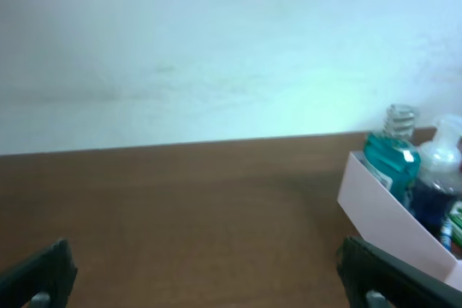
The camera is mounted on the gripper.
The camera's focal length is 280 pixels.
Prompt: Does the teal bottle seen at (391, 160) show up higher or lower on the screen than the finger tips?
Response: higher

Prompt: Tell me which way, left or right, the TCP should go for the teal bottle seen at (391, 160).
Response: right

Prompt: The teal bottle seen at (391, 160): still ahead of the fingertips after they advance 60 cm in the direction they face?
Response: no

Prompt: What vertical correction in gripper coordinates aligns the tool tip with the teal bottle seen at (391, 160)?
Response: 8.2 cm down

